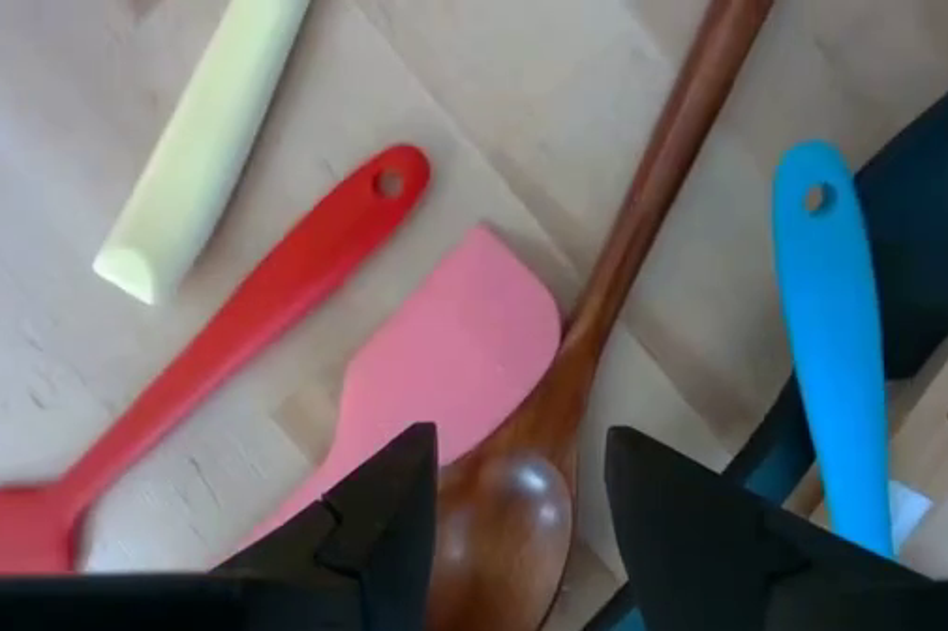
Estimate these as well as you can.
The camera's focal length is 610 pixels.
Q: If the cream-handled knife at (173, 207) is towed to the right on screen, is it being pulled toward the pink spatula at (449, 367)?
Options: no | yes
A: yes
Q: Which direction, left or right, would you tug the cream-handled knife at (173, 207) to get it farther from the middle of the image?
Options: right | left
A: left
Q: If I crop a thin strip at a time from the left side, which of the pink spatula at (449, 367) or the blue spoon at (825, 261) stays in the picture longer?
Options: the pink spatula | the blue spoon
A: the blue spoon
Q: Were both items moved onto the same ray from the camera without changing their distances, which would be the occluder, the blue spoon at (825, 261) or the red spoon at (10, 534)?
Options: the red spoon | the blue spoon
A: the blue spoon
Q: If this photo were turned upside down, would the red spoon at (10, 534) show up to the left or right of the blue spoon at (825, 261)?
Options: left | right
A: right
